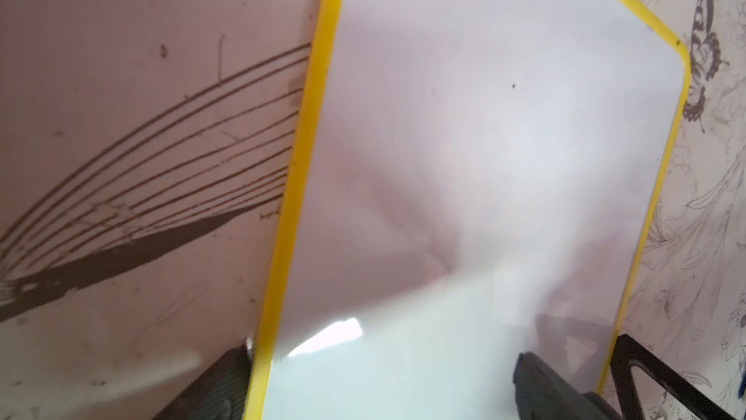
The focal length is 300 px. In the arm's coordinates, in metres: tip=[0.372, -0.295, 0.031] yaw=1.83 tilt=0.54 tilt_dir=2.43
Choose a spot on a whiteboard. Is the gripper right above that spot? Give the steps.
Whiteboard: pixel (502, 94)
Going straight down, the gripper lands at: (362, 337)
Error right in the picture ≈ 0.057 m
Error up in the picture ≈ 0.084 m
Picture right, in the arm's axes = (cos(yaw), sin(yaw)) = (cos(1.83), sin(1.83)) = (-0.256, 0.967)
Picture up, in the arm's axes = (-sin(yaw), cos(yaw)) = (-0.967, -0.256)
Move = error right · picture right + error up · picture up = 0.057 · (-0.256, 0.967) + 0.084 · (-0.967, -0.256) = (-0.096, 0.034) m
Goal = tip + move = (0.372, -0.295) + (-0.096, 0.034) = (0.276, -0.261) m
Length of the move = √((-0.096)² + 0.034²) = 0.102 m
Lined up (within 0.02 m)? 0.102 ≥ 0.02, so no
